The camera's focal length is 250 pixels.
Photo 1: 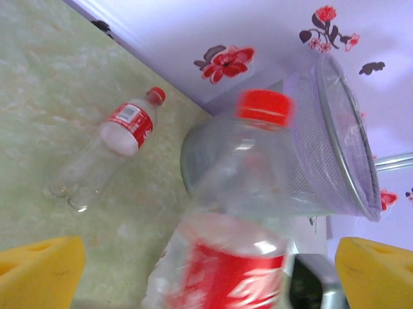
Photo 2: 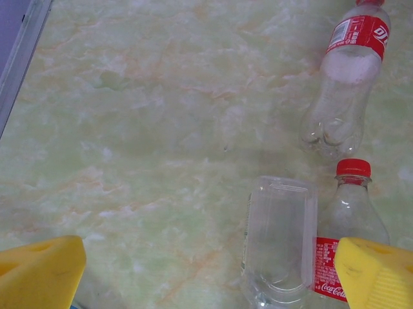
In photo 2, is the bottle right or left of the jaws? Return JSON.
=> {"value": "right"}
